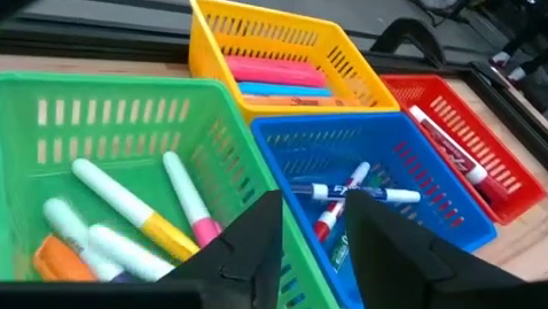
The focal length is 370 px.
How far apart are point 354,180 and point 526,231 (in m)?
0.231

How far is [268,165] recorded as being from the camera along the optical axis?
192 millimetres

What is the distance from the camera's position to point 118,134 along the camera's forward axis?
204mm

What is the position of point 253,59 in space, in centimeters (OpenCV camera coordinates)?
(-1.7, -8.1, 31.5)

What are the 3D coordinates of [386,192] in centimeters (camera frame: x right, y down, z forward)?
(8.3, 2.8, 27.2)

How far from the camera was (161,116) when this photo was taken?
20.8cm

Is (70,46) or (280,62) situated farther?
(280,62)

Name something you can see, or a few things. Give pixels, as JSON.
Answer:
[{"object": "pink cap", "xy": [205, 231]}]

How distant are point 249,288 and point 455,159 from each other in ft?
1.118

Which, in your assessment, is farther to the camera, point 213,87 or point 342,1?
point 342,1

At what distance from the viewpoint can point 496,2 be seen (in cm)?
382.1

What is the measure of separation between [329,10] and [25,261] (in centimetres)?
288.1

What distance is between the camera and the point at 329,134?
258 millimetres

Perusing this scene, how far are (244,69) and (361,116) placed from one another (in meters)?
0.099

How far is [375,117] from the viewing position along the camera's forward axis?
27.4 centimetres

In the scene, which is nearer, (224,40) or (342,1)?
(224,40)

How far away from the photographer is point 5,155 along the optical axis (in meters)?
0.145

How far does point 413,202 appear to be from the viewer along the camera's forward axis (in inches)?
11.09
